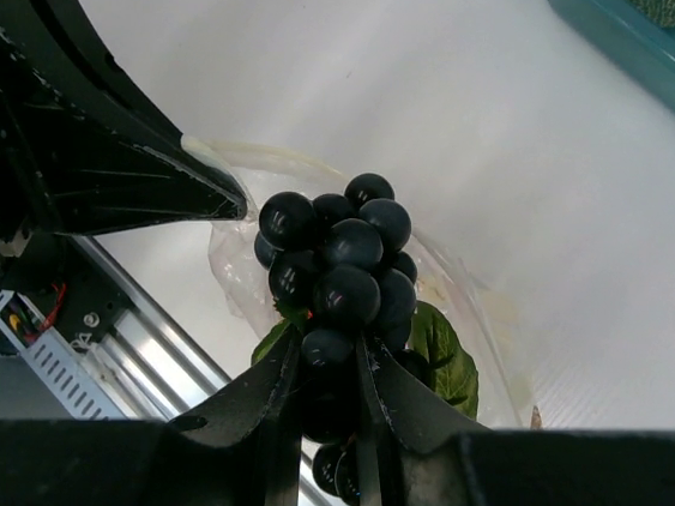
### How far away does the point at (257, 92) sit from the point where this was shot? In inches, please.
~17.5 inches

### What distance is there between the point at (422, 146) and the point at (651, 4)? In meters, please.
~0.182 meters

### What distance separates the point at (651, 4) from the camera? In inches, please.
~12.6 inches

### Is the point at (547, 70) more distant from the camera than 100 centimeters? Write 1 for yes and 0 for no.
0

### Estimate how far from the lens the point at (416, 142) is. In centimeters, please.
~40.4 centimeters

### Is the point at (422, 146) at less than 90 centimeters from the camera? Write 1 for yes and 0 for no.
1

